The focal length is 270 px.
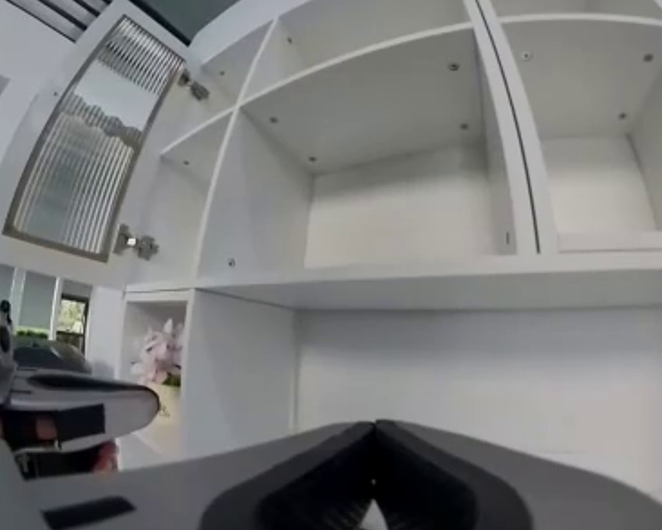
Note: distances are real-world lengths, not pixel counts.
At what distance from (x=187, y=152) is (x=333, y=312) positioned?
479 millimetres

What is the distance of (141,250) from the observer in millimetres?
544

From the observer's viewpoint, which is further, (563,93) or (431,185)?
(431,185)

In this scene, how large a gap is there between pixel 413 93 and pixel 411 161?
0.515ft

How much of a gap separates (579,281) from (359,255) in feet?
1.268

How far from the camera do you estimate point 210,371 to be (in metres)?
0.374

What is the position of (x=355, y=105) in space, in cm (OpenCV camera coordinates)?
(3.4, -26.6, 42.2)

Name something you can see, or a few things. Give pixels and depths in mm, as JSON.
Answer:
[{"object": "white cabinet", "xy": [521, 279], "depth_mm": 186}]

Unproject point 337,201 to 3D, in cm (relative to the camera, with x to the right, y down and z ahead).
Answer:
(1.2, -13.7, 58.6)

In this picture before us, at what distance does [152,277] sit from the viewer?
1.867 feet

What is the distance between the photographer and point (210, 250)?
39.4 centimetres

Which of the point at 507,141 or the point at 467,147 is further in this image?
the point at 467,147

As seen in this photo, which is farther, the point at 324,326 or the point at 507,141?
the point at 324,326

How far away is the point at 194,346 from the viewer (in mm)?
357

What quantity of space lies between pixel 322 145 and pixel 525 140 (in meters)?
0.410

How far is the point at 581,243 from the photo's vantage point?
0.150 meters

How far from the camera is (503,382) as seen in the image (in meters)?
0.339

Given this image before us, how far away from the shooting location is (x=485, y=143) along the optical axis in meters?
0.437
